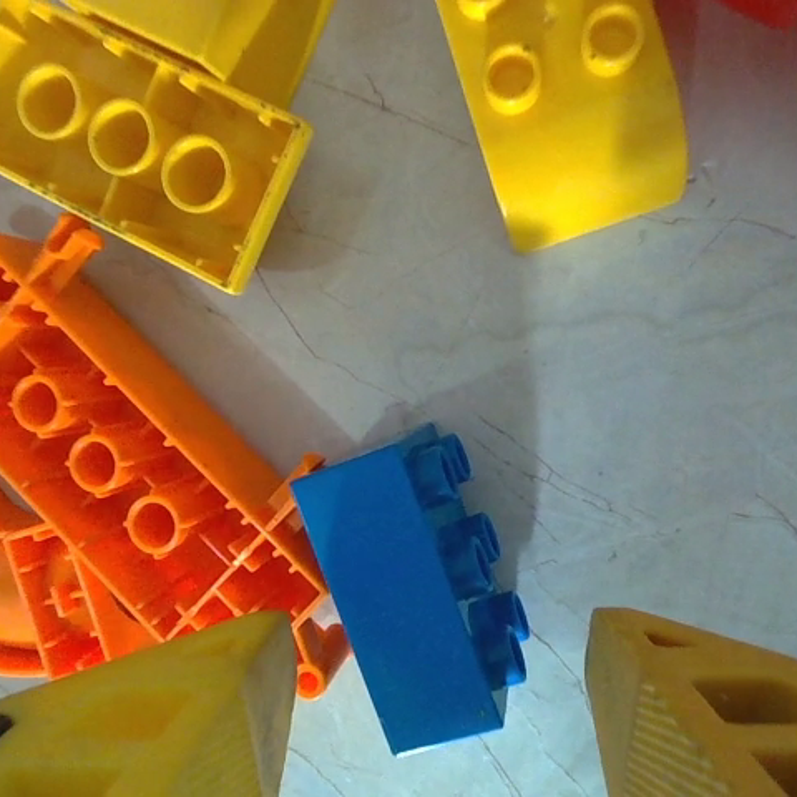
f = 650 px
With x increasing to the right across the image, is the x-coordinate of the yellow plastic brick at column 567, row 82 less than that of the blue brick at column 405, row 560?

no

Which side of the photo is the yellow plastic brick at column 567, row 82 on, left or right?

right

